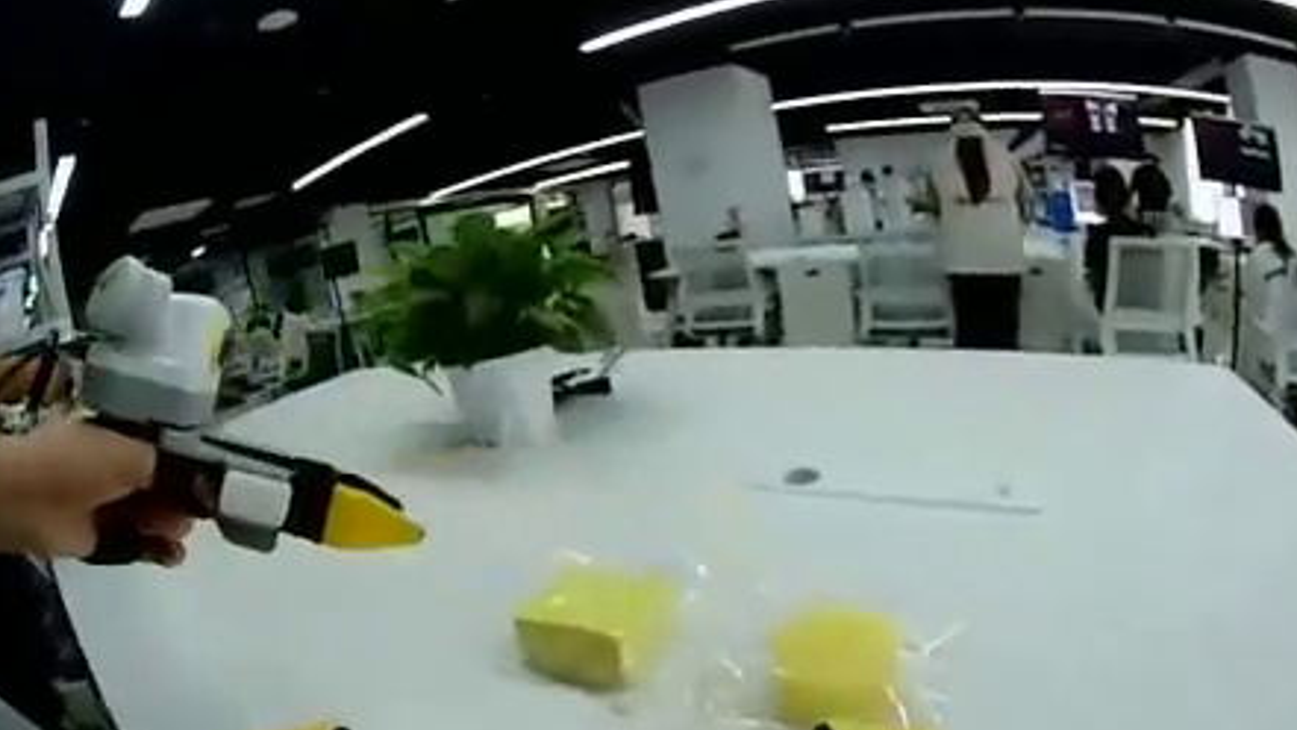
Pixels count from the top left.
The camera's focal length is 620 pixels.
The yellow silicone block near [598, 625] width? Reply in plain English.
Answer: I'd estimate 10.5 cm.
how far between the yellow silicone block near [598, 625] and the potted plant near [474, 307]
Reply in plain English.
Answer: I get 51.9 cm.
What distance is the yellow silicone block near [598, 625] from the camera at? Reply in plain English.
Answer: It's about 38.2 cm away.
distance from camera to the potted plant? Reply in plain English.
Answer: Roughly 77.8 cm.
